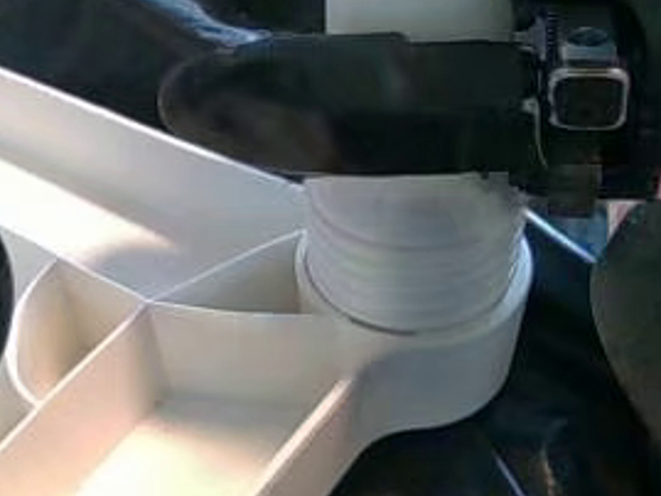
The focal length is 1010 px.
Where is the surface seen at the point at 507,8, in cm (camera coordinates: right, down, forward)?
(3.1, -4.3, 18.2)

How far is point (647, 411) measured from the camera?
0.099m

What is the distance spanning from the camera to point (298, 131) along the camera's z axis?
173 millimetres

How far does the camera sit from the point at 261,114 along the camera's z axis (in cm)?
17.3

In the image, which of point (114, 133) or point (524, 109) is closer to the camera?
point (524, 109)

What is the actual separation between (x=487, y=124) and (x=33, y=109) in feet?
0.512

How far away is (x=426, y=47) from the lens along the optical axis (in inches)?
6.71

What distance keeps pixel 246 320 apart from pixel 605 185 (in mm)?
76

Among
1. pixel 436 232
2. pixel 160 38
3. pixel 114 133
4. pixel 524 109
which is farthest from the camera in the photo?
pixel 160 38

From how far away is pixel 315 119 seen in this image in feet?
0.559

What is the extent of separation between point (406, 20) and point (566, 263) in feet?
0.319

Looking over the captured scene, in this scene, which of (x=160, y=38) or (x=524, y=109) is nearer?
(x=524, y=109)

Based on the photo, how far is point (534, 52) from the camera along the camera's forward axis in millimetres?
172

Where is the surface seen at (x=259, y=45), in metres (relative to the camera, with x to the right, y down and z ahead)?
(-0.012, -0.035, 0.174)

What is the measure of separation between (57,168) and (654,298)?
212 mm

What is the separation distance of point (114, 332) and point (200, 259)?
5.1 centimetres

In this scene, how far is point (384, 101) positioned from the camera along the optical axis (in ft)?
0.551

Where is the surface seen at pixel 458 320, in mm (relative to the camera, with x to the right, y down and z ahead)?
(27, 15, 221)

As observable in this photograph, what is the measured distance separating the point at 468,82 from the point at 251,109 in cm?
3.7

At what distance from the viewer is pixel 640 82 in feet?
0.561

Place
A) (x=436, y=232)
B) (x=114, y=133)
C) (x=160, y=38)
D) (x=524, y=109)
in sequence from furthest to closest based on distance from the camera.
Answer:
(x=160, y=38) → (x=114, y=133) → (x=436, y=232) → (x=524, y=109)

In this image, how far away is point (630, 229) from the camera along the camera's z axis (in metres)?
0.101
